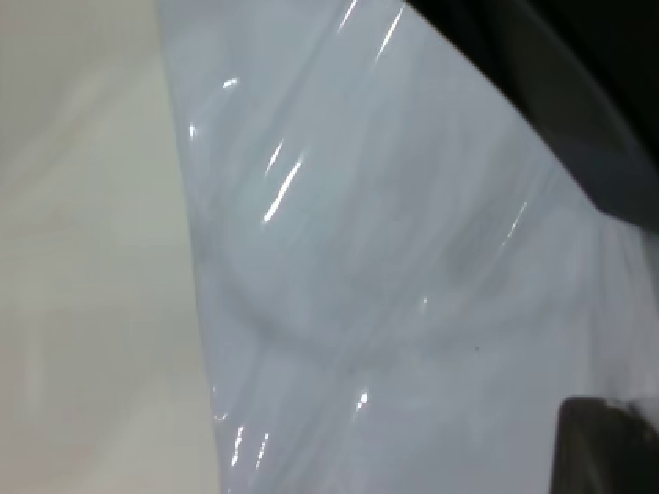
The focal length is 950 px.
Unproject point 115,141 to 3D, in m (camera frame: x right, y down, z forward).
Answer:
(-0.082, -0.040, 0.360)

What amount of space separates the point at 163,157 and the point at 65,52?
3.03 inches

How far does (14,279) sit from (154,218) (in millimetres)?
66

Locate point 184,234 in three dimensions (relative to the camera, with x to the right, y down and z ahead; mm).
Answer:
(-51, -4, 334)

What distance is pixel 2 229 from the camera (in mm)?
372

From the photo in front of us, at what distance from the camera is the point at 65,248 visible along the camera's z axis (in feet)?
1.169

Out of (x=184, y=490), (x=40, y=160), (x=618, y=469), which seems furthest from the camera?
(x=40, y=160)

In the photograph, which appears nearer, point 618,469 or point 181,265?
point 618,469

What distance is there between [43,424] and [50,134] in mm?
115

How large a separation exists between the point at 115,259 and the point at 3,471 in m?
0.085

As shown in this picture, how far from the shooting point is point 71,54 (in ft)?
1.255

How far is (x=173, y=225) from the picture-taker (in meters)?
0.337

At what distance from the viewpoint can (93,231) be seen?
1.155ft

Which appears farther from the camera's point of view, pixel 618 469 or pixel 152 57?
pixel 152 57

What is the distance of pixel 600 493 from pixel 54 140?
31.2cm

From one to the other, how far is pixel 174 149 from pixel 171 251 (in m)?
0.039

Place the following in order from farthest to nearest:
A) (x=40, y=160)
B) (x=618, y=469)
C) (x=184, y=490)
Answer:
1. (x=40, y=160)
2. (x=184, y=490)
3. (x=618, y=469)

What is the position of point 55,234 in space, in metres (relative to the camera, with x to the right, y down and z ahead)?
(-0.105, -0.005, 0.360)

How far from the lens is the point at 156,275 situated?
33.5cm

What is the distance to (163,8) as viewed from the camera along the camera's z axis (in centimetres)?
36.8

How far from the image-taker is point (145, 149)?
35.2 cm

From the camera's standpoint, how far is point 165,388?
32.0 cm
